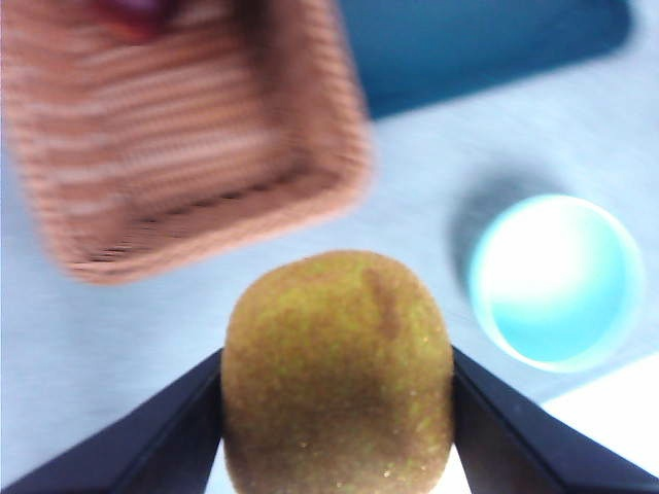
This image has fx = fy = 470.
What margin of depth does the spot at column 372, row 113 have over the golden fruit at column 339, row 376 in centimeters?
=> 26.8 centimetres
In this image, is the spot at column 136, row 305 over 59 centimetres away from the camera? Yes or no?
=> no
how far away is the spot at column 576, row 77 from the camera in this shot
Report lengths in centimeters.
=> 39.0 centimetres
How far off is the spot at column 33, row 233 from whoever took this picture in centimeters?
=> 32.1 centimetres
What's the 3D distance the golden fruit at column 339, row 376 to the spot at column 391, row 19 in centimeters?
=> 33.9 centimetres
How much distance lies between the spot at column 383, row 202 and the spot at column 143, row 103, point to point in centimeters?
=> 18.5 centimetres
